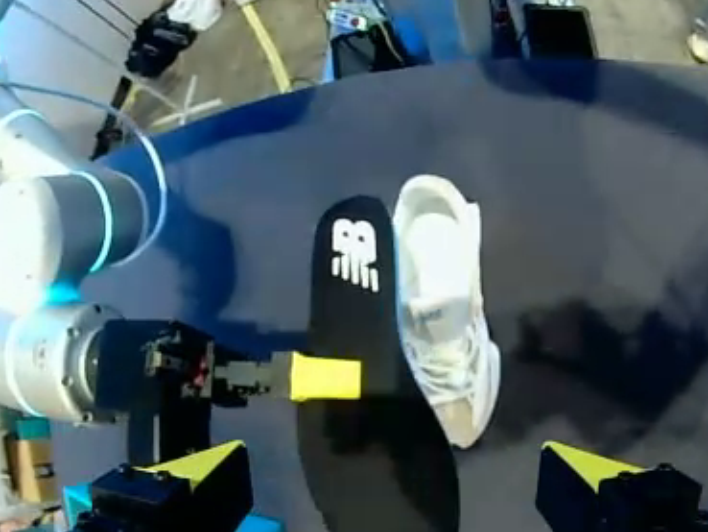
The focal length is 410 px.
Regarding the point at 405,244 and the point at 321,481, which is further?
the point at 405,244

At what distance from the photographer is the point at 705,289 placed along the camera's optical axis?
35.4 centimetres

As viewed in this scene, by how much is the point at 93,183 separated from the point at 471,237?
1.205ft

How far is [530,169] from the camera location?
458mm

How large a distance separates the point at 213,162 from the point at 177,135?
0.442ft

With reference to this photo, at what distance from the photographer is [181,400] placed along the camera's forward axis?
22.5 centimetres

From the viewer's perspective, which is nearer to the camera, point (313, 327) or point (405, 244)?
point (313, 327)

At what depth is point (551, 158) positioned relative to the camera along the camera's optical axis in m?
0.45

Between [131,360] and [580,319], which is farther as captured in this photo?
[580,319]

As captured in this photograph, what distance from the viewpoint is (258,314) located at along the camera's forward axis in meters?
0.55

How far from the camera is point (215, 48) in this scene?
1882 millimetres

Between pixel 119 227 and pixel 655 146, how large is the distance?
625 mm

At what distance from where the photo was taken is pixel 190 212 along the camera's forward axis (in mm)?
633

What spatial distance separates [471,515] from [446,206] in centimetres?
35.9

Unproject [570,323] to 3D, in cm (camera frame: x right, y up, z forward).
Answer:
(24.4, -6.3, 40.9)

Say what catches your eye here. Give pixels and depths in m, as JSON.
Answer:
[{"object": "sneaker", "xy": [440, 304], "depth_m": 0.300}, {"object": "insole", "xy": [373, 402], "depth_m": 0.221}]

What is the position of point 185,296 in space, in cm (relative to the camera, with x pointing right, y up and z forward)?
(-26.8, -4.5, 60.4)

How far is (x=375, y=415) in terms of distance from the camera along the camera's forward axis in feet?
0.72
